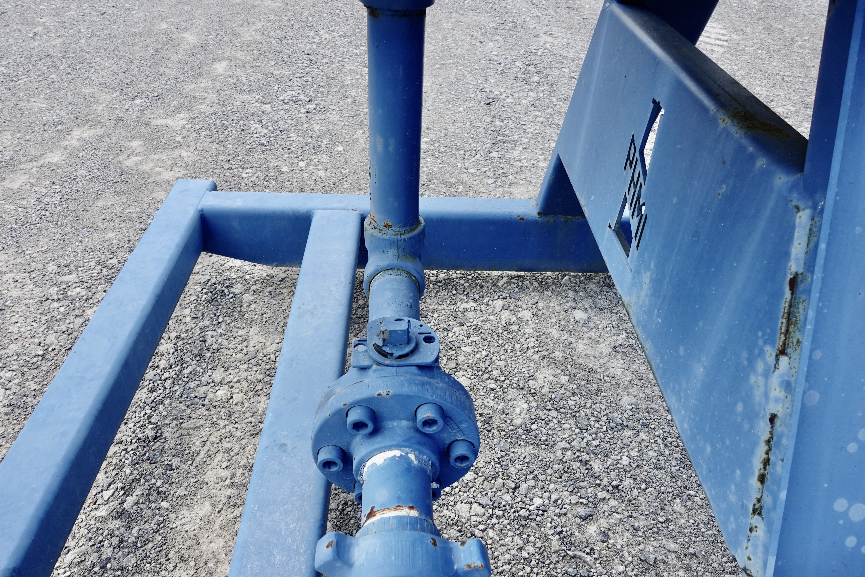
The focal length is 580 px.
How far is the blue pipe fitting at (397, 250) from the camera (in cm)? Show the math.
Edges: (369, 215), (369, 295)
Real size ≈ 10.5 cm
Size in the image = 295 − 215 = 80 px
Distance from the camera = focal length × real size / size in the image = 580 × 10.5 / 80 = 76.1 cm
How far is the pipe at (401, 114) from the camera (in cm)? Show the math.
Edges: (398, 0), (397, 227)
Real size ≈ 26.2 cm
Size in the image = √((398 − 397)² + (227 − 0)²) = 227 px
Distance from the camera = focal length × real size / size in the image = 580 × 26.2 / 227 = 66.9 cm
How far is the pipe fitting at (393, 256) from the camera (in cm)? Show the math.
Edges: (369, 214), (369, 296)
Real size ≈ 10.7 cm
Size in the image = 296 − 214 = 82 px
Distance from the camera = focal length × real size / size in the image = 580 × 10.7 / 82 = 75.7 cm
